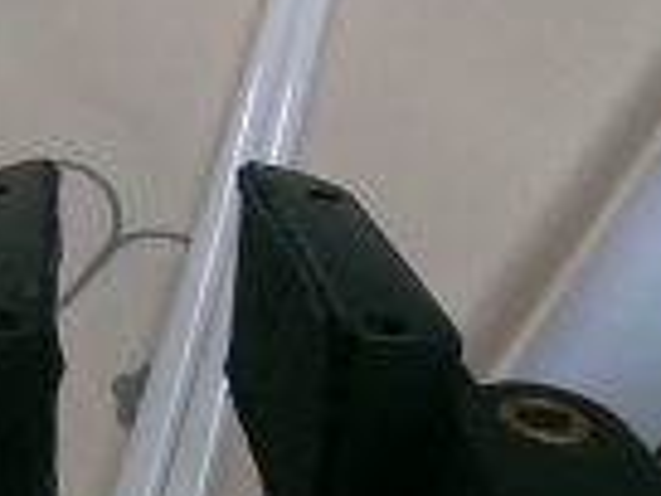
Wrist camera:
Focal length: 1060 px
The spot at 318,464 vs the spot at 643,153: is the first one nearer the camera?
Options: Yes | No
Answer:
Yes
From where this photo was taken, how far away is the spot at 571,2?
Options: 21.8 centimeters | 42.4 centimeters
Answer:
21.8 centimeters
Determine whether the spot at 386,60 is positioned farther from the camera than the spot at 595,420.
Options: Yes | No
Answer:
Yes
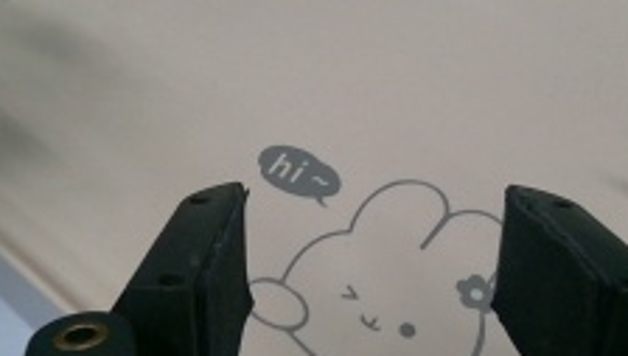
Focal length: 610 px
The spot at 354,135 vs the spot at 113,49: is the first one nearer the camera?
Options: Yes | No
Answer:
Yes
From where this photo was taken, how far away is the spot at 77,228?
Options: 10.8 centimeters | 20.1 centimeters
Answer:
20.1 centimeters
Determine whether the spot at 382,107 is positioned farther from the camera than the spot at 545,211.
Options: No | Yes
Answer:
Yes
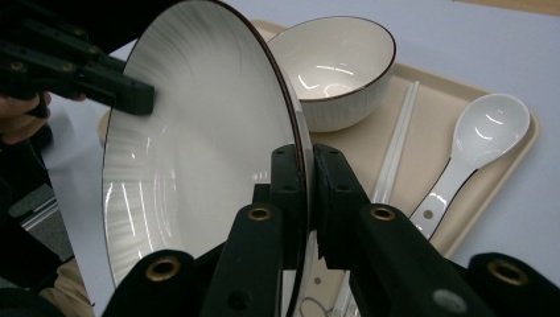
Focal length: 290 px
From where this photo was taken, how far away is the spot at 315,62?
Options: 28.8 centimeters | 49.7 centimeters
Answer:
28.8 centimeters
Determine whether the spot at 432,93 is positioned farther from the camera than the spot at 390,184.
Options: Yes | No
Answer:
Yes
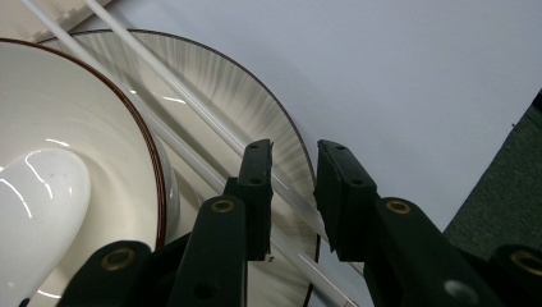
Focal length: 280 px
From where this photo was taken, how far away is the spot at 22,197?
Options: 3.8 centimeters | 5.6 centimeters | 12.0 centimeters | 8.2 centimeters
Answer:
12.0 centimeters
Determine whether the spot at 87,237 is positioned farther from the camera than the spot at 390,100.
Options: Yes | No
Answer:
No
